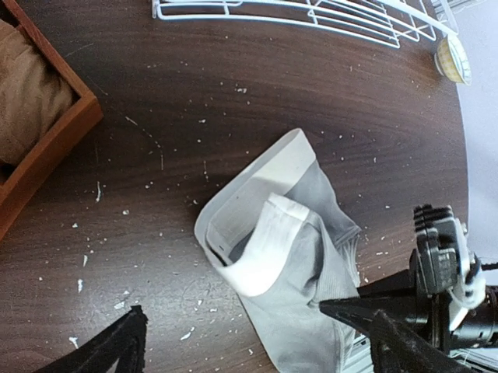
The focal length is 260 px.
[request] Which sideways direction is away from the garment at pixel [277, 249] for the gripper, left or right?
A. left
B. right
[reply] A
[request] In image coordinates, must the wooden tray at pixel [28, 176] move up or down to reach the garment at pixel [277, 249]?
A. up
B. down
[reply] B
[request] Seen in this image, does the wooden tray at pixel [28, 176] lie right or left of the gripper?
A. right
B. left
[reply] B
[request] Would the fingertips overshoot the level of the wooden tray at pixel [28, 176] were the gripper moved 10 cm forward along its axis?
A. No
B. Yes
[reply] B
